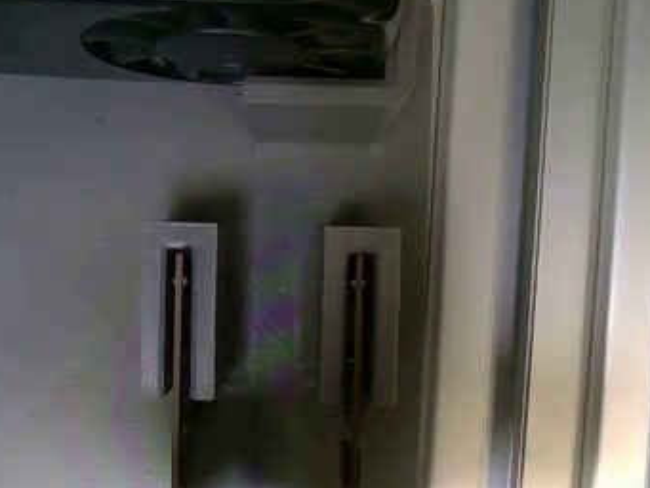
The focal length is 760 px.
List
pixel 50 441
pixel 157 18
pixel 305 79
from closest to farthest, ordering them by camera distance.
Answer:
pixel 157 18
pixel 305 79
pixel 50 441

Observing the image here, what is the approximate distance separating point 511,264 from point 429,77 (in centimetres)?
4.7

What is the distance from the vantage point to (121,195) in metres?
0.169

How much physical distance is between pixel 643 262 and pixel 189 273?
10.5cm

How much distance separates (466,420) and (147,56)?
10.6 cm

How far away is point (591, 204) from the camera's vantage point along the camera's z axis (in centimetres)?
17.8

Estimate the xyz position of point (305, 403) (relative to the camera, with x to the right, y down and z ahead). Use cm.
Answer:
(-0.4, 3.6, 17.0)

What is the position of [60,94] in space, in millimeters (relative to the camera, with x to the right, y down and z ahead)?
(-59, -33, 169)

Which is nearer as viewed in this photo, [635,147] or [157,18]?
[157,18]

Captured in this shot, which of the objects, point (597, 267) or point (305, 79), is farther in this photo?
point (597, 267)

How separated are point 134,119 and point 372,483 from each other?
0.326 feet

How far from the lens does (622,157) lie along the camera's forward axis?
0.179 m

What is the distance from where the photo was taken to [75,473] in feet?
0.542

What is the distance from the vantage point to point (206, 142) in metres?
0.170

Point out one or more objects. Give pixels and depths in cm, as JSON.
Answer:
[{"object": "ram", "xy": [357, 347], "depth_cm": 16.4}, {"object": "grey parts holder", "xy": [155, 340], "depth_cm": 16.1}]

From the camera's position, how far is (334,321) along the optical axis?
0.551 feet

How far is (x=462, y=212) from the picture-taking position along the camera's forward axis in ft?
0.579

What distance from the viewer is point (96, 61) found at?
0.469 feet
